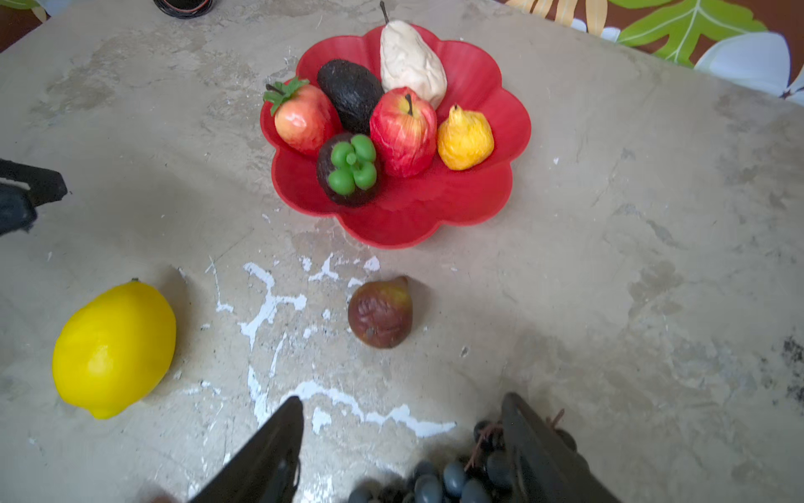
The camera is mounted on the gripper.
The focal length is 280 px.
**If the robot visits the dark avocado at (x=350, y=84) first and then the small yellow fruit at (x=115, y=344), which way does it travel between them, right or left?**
left

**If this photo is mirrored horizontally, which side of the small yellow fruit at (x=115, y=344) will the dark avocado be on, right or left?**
left

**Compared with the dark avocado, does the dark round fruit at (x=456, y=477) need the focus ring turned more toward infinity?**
no

